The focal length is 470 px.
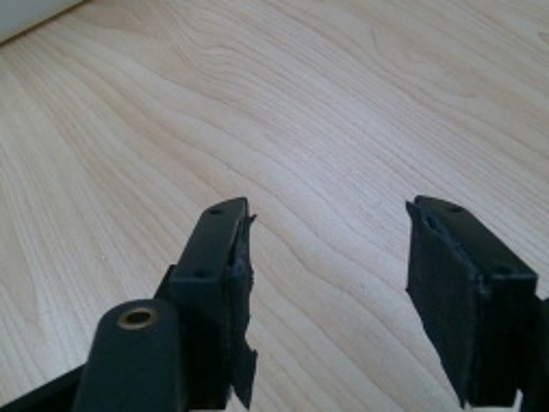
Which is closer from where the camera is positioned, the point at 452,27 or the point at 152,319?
the point at 152,319

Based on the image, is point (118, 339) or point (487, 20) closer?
point (118, 339)

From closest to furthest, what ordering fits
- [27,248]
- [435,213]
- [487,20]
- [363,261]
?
[435,213] < [363,261] < [27,248] < [487,20]

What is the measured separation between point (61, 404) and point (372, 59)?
0.243m

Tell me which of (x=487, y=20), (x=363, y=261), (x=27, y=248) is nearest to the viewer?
(x=363, y=261)

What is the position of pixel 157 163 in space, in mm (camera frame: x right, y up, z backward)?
(-61, 22, -249)

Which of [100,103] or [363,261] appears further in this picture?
[100,103]

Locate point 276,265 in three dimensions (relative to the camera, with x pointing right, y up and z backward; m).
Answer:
(0.001, -0.026, -0.207)

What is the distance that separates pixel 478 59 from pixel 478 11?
0.134 ft

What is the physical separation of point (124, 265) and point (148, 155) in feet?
0.212

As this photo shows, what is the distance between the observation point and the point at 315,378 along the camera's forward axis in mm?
179

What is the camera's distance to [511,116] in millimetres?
230

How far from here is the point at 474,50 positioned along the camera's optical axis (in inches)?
10.13

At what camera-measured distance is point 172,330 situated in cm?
6.7

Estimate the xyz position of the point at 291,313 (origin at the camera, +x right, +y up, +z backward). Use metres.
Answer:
(0.007, -0.044, -0.194)

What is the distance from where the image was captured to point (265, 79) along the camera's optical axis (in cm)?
27.1

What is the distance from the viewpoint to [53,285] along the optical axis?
0.220 meters

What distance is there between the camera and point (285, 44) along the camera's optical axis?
0.284m

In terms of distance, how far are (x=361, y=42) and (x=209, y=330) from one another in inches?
9.42

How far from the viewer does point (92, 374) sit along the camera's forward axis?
59 millimetres

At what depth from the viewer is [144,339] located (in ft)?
0.214

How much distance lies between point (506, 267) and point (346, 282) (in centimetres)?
12.9

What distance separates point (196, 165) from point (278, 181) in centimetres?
4.5
